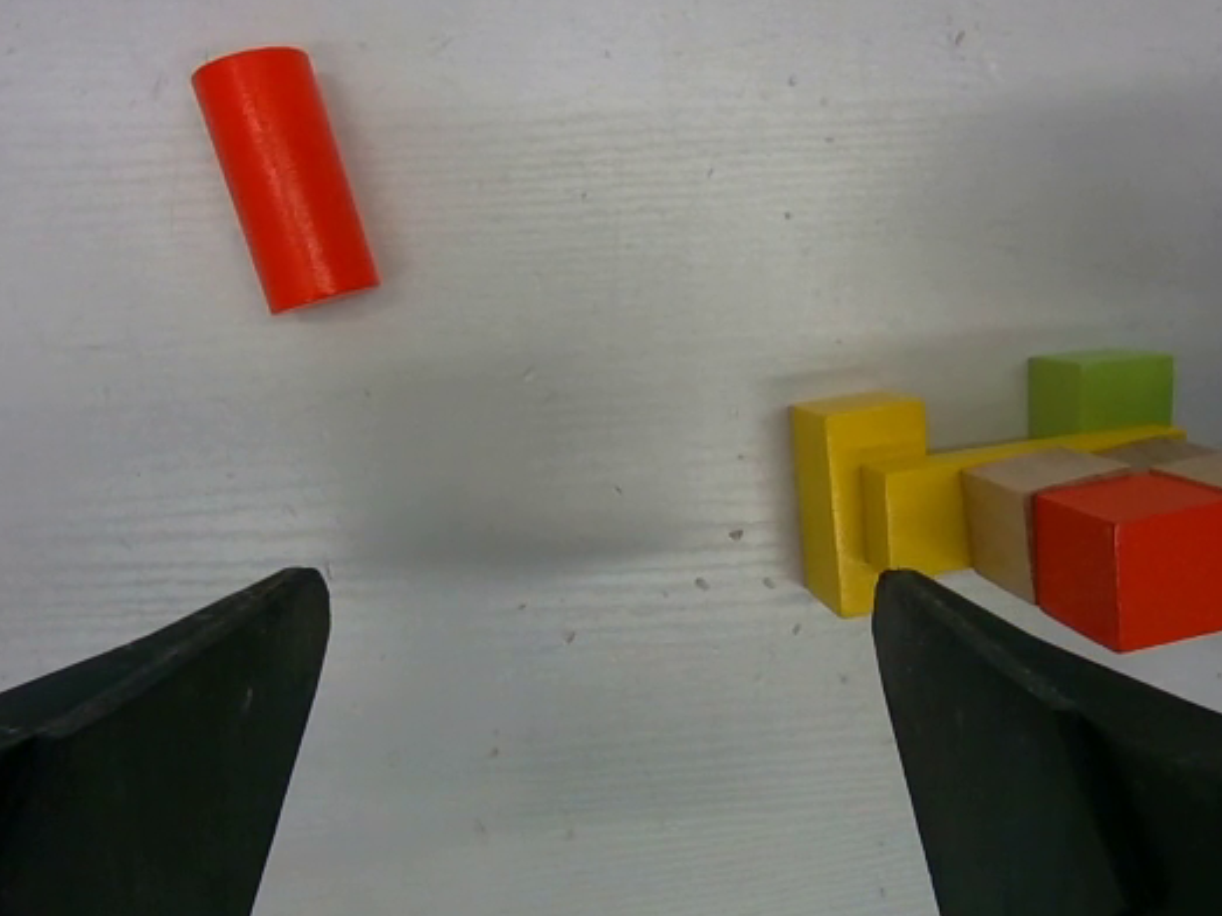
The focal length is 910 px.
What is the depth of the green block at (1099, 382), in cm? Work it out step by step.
Actual size ≈ 1.9 cm
Edges: (1096, 352), (1104, 429)
Size in the image = √((1104 − 1096)² + (429 − 352)²) = 77 px
Depth = focal length × actual size / size in the image = 910 × 1.9 / 77 = 22.5 cm
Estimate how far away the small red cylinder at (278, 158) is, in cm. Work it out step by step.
Actual size ≈ 5.0 cm
Edges: (244, 52), (324, 299)
Size in the image = √((324 − 244)² + (299 − 52)²) = 260 px
Depth = focal length × actual size / size in the image = 910 × 5.0 / 260 = 17.5 cm
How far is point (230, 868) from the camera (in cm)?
11.5
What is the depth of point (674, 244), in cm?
22.1
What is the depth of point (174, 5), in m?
0.194
